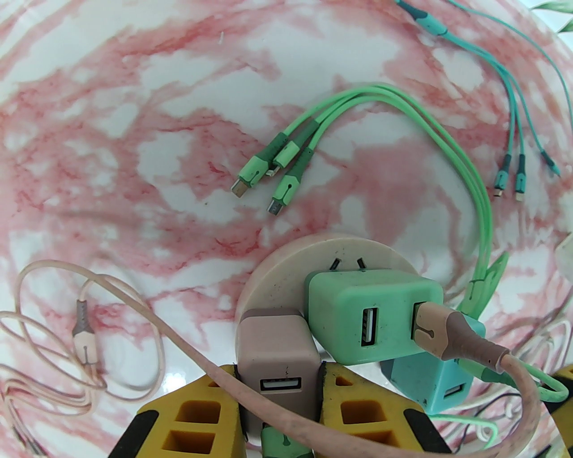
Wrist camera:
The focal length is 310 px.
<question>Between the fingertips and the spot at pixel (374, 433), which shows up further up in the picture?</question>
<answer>the fingertips</answer>
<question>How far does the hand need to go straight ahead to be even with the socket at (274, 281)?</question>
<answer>4.0 cm</answer>
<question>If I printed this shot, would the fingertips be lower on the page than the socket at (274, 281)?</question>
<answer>yes</answer>
